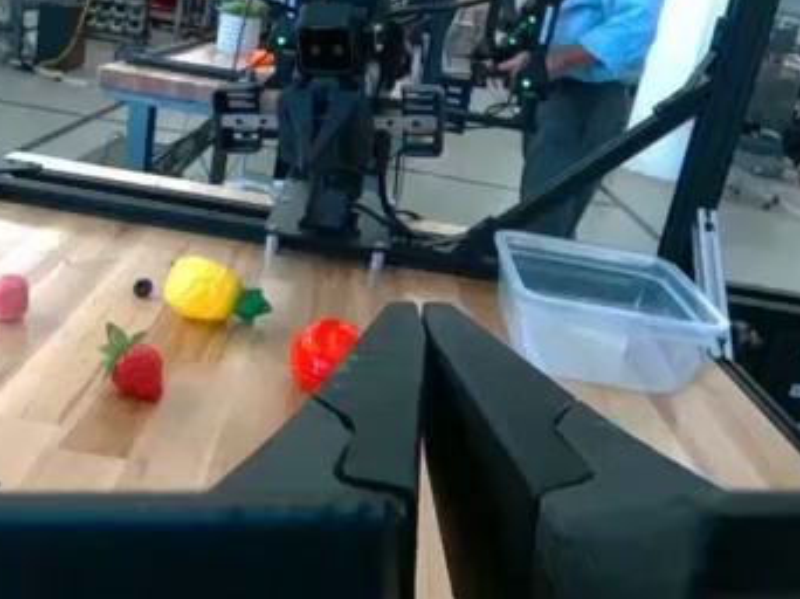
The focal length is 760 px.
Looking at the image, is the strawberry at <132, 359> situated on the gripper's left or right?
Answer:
left
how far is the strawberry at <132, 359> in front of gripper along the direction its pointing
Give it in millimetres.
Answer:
313 millimetres
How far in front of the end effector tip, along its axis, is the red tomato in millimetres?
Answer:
344 millimetres
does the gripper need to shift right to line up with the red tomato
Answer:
no
